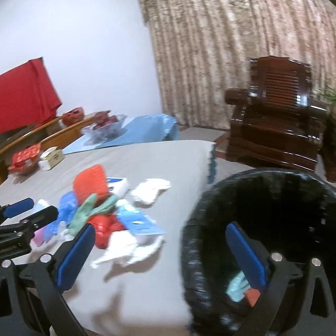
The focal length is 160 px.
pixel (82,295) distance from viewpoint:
16.1 centimeters
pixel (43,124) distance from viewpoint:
107.7 centimeters
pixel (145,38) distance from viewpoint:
202.0 centimeters
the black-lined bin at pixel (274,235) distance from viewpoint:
31.4 centimeters
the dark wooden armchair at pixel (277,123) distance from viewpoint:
111.6 centimeters
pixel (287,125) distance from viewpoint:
107.6 centimeters
